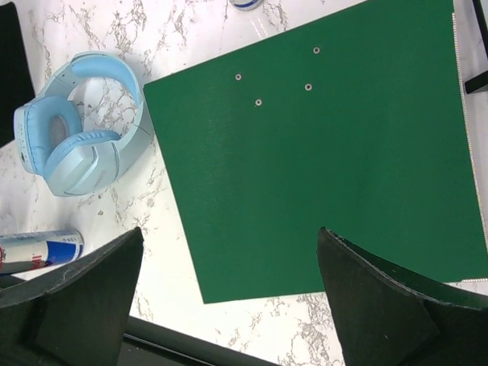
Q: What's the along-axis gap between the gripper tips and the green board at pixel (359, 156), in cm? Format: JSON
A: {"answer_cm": 15.2}
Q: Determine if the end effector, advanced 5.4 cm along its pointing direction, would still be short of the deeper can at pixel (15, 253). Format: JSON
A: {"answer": true}
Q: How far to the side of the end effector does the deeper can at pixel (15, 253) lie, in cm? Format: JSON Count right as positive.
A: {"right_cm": -27.3}
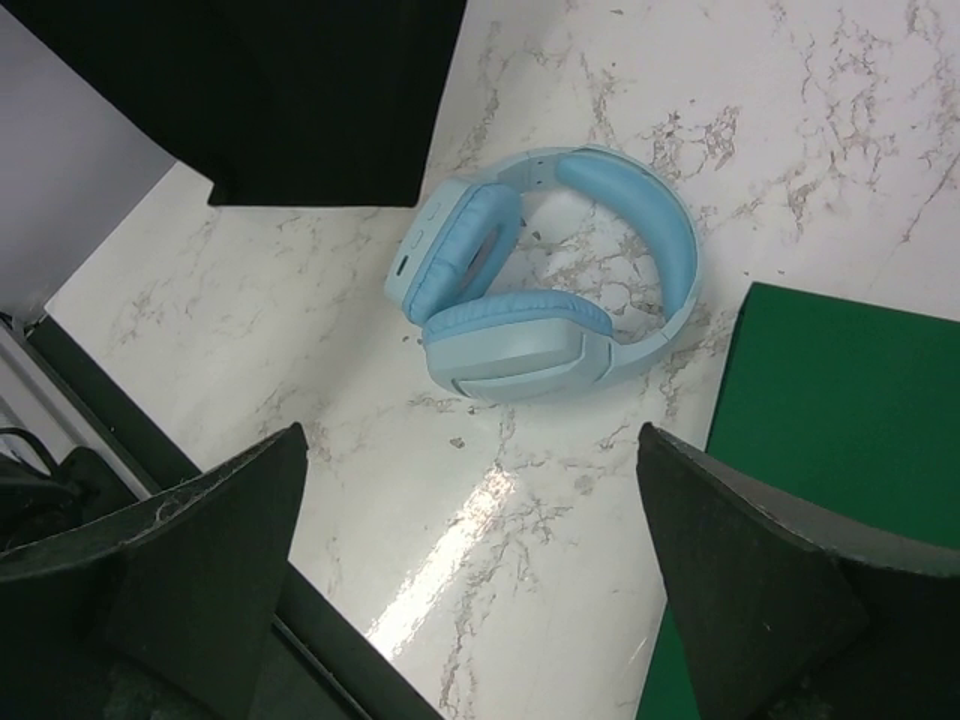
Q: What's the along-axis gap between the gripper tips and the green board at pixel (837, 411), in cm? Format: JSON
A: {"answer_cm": 9.8}
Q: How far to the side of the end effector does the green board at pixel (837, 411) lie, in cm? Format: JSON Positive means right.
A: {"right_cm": 19.4}
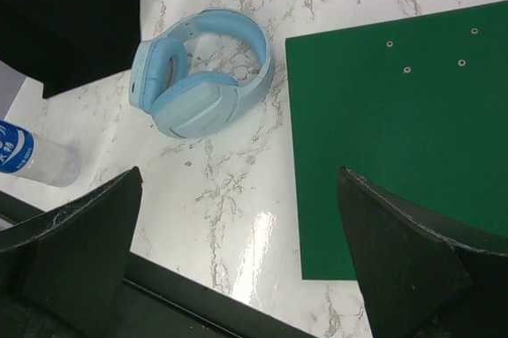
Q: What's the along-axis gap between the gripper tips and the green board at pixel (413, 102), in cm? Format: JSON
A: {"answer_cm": 18.0}
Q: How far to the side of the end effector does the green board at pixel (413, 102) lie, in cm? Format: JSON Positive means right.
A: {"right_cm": 18.8}
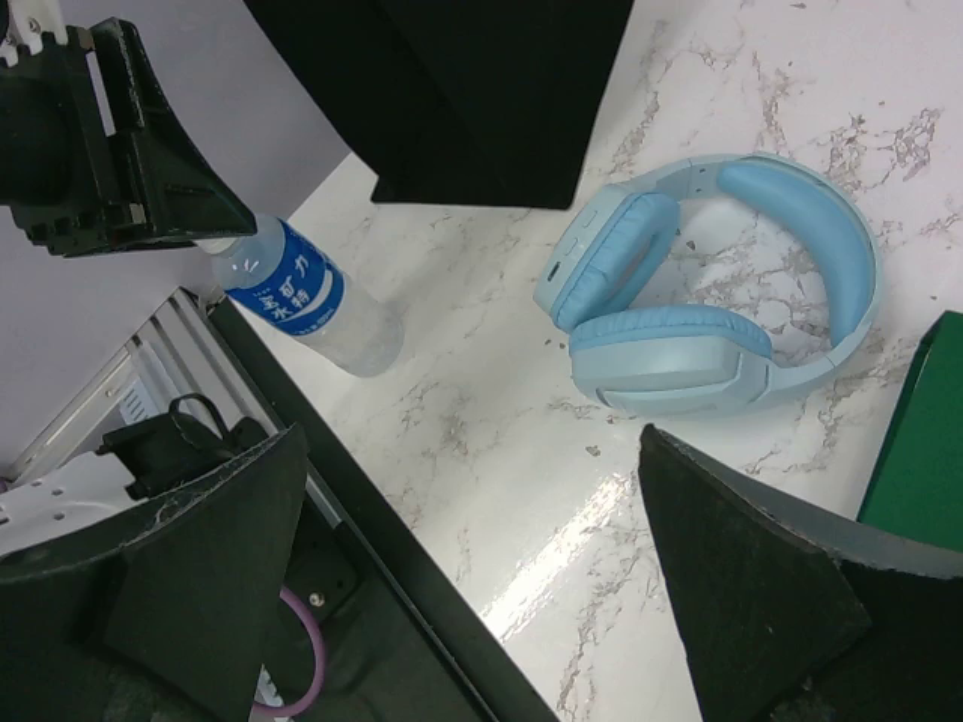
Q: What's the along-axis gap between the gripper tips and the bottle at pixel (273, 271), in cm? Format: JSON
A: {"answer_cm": 20.8}
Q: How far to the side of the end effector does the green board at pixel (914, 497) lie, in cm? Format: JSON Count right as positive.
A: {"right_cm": 22.1}
